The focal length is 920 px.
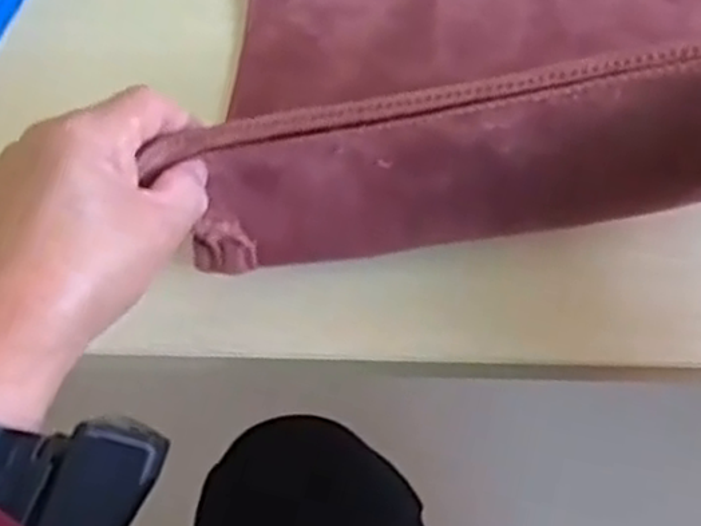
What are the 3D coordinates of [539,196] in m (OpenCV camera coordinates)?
(0.087, -0.031, 0.414)

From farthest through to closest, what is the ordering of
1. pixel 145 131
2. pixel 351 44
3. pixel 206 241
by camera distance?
pixel 351 44 → pixel 206 241 → pixel 145 131

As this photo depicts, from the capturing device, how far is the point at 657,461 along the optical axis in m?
1.08

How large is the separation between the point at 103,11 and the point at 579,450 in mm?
771

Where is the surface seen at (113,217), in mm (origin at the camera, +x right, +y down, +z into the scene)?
(-88, -17, 366)

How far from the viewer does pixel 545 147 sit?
0.39 meters

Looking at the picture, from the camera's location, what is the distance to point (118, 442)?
0.34 metres

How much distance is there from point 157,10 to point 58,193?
33.6 centimetres

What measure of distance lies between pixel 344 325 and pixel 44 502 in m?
0.16

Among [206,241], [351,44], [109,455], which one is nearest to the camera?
[109,455]

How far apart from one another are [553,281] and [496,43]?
150mm

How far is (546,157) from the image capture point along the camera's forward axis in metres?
0.40

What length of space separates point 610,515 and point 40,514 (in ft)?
2.92

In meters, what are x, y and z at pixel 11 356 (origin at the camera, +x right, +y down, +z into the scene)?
(-0.116, 0.033, 0.344)

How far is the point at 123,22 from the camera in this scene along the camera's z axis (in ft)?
2.14

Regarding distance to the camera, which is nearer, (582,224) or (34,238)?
(34,238)

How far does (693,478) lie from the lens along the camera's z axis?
1.05m

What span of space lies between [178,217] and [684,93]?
210 mm

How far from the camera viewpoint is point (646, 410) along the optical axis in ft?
3.59

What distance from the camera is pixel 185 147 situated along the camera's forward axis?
41.6 centimetres

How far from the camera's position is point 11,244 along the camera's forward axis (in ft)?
1.18

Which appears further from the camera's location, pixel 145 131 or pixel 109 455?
pixel 145 131
